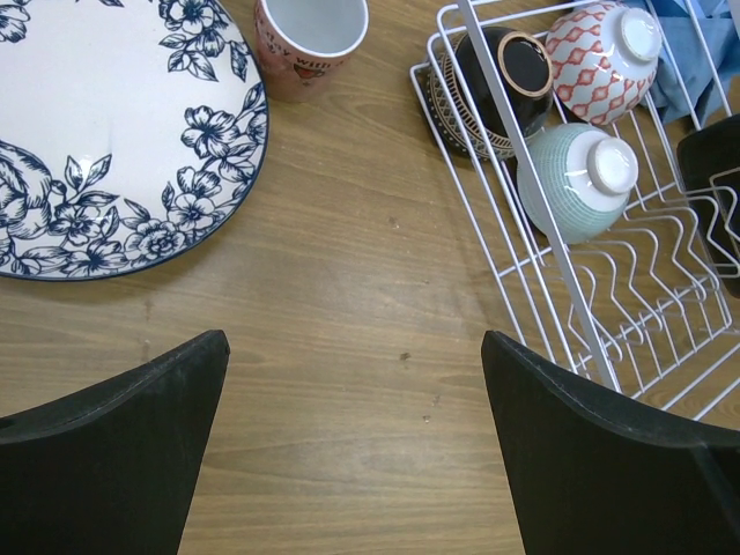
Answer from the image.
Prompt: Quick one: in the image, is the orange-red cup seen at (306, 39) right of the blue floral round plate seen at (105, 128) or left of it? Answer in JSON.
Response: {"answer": "right"}

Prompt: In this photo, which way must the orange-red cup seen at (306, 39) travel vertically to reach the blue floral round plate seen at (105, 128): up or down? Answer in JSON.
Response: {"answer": "down"}

